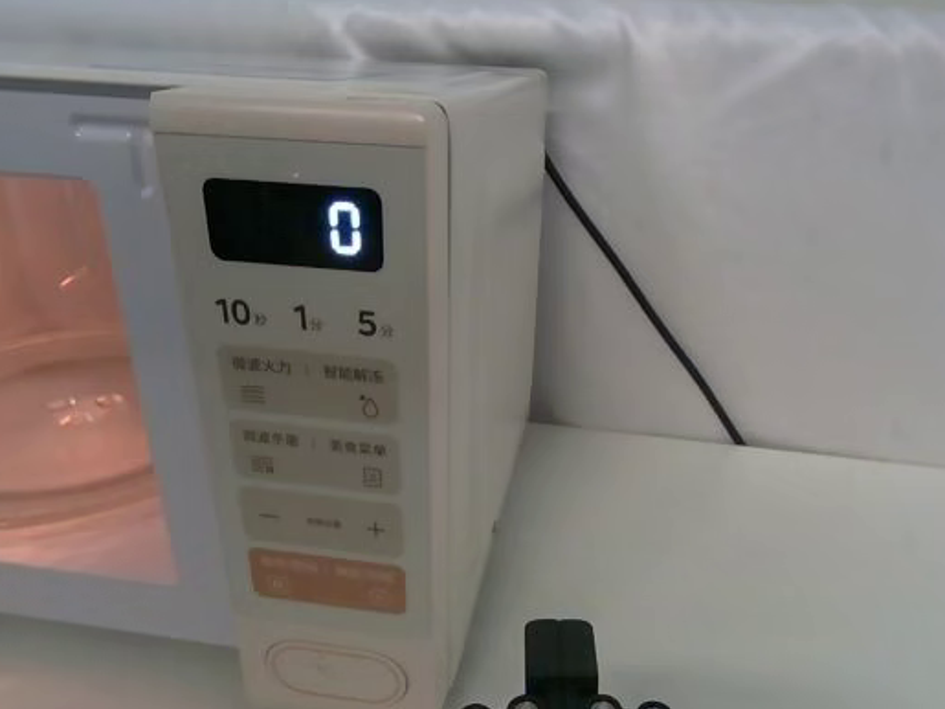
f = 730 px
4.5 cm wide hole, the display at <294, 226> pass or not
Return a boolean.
True
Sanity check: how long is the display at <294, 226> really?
5.3 cm.
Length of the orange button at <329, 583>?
5.9 cm.
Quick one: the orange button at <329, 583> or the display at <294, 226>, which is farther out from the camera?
The orange button.
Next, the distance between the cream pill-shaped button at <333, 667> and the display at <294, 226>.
17.5 cm.
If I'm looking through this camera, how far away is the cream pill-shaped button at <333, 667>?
28.5 cm.
